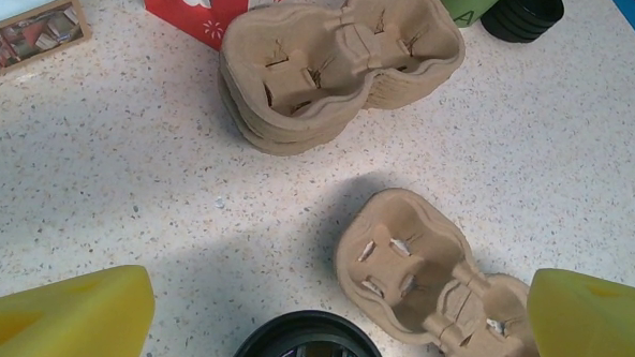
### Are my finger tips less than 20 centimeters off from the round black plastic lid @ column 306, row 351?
Yes.

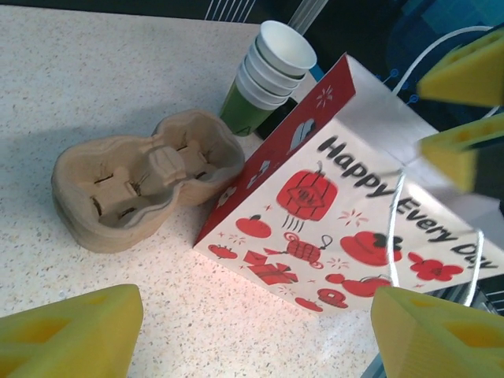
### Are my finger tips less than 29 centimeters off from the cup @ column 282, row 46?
No.

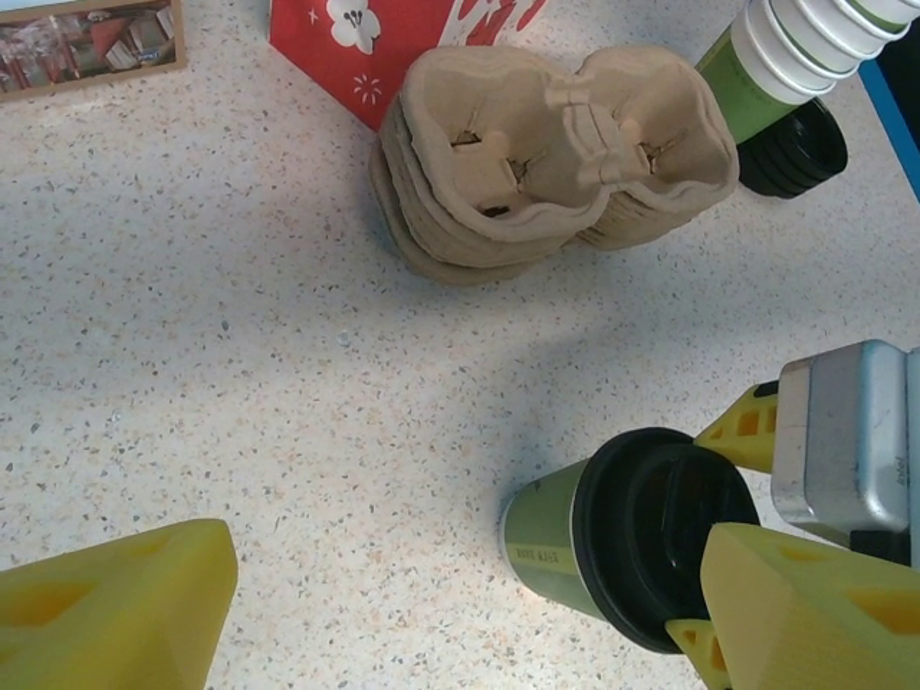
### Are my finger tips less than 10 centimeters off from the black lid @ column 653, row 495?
No.

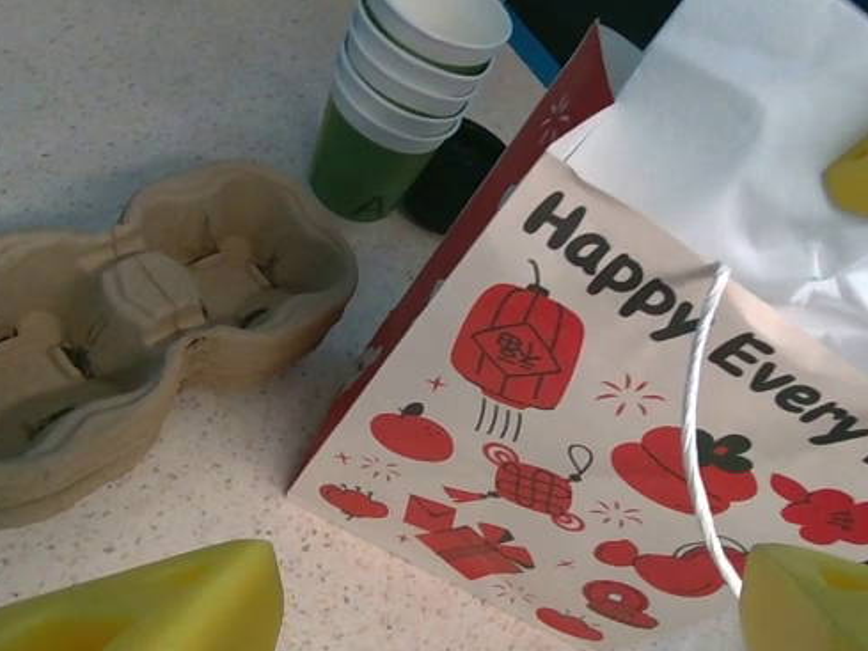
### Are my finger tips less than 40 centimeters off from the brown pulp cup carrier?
Yes.

